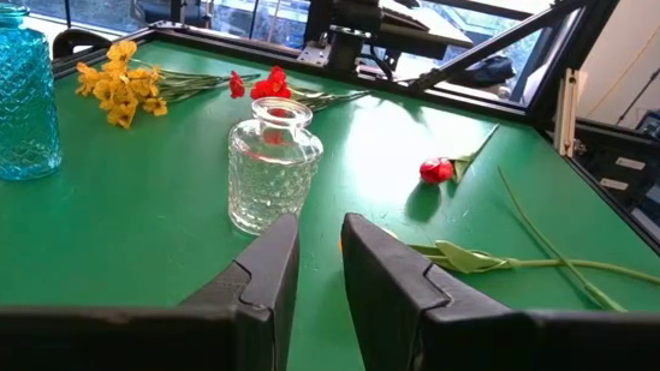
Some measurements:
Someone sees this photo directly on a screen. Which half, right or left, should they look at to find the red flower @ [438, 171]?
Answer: Right.
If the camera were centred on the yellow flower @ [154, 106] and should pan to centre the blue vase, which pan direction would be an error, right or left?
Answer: Right.
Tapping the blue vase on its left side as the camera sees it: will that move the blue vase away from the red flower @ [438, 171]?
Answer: No.
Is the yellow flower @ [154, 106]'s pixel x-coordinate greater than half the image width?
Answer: No.
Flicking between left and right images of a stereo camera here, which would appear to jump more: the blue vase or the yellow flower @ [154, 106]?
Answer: The blue vase.
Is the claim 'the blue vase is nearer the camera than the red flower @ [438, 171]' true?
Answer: Yes.
